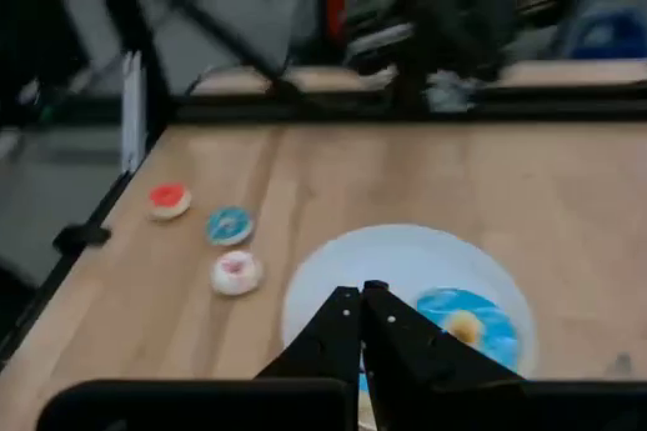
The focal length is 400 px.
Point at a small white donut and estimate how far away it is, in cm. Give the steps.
Position in the image: (237, 267)
Endpoints: (211, 273), (261, 273)
Apparent size = 261 - 211 = 50 px
Physical size: about 4.9 cm
Depth = focal length * physical size / apparent size = 400 * 4.9 / 50 = 39.2 cm
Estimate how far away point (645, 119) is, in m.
0.552
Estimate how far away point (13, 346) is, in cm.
36.4
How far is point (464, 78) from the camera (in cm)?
30.6
